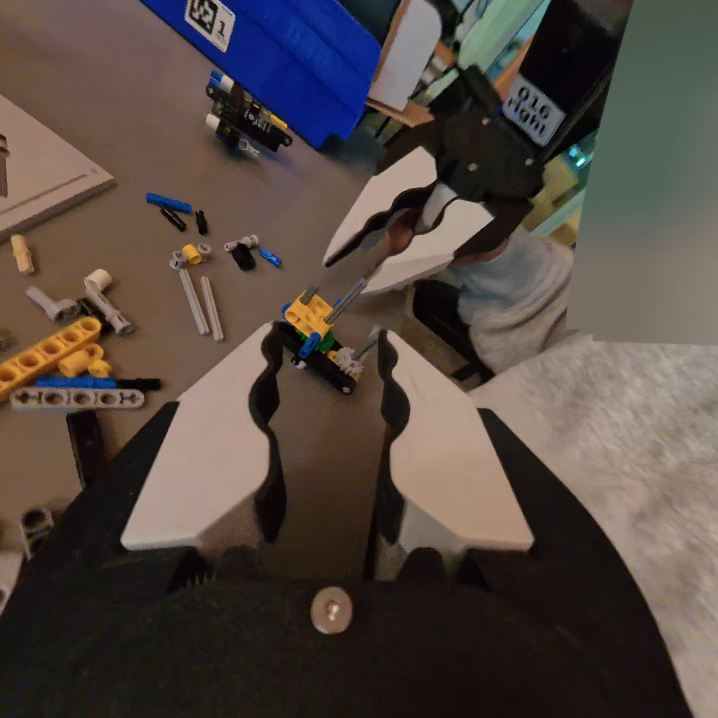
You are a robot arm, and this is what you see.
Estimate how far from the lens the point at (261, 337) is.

Roughly 4.7 inches.

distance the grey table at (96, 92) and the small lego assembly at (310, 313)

Roughly 8.0 inches.

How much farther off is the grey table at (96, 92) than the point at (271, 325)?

Roughly 3.5 inches.

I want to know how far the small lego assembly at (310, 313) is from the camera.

Roughly 7.3 inches.

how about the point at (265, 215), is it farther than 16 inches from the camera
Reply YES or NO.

NO.

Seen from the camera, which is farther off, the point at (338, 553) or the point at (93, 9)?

The point at (93, 9).

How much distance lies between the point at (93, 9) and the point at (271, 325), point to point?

Roughly 13.0 inches.

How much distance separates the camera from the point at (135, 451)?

Roughly 3.0 inches.

